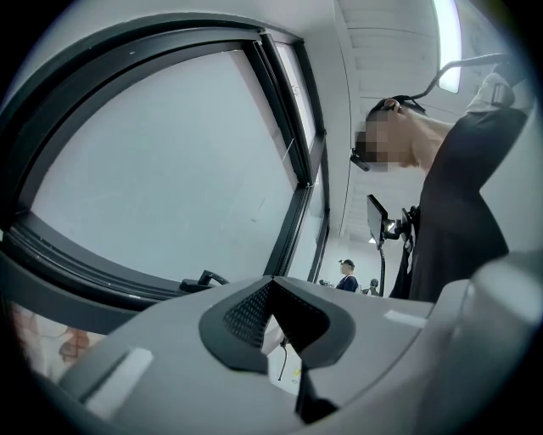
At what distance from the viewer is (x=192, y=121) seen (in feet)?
0.796

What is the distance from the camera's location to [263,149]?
0.520 meters

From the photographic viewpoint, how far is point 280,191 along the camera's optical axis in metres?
0.721

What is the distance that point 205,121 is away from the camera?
0.274m

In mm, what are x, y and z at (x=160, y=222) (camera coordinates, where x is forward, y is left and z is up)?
(231, 247, -11)

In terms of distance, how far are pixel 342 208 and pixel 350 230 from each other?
142.6 centimetres

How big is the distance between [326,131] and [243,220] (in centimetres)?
161.3

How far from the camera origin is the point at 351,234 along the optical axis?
3.712 metres

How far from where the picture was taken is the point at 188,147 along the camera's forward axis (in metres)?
0.257

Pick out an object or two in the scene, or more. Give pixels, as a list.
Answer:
- distant person [347, 276]

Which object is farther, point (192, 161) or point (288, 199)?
point (288, 199)

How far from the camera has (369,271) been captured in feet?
10.111

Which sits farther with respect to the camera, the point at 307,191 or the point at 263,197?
the point at 307,191

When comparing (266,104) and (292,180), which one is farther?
(292,180)

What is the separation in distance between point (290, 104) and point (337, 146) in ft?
4.575

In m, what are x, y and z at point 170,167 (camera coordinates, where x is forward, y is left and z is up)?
(0.232, 0.226, 0.110)

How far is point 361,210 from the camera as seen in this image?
103.63 inches

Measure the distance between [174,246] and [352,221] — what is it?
3.739 meters
